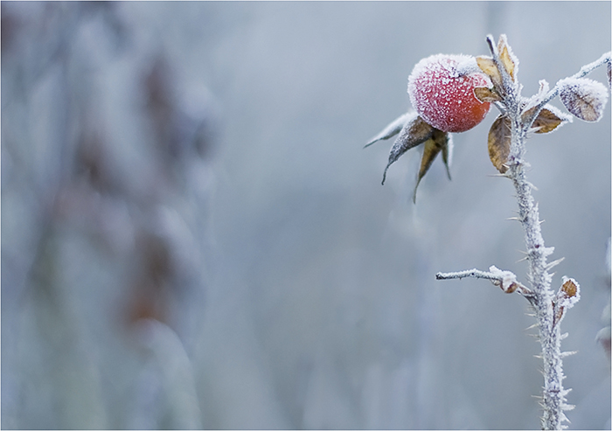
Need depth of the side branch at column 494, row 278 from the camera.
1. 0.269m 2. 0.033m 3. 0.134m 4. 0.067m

3

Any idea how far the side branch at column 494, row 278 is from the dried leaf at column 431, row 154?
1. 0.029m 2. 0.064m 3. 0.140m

2

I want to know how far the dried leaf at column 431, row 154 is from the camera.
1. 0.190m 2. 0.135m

1

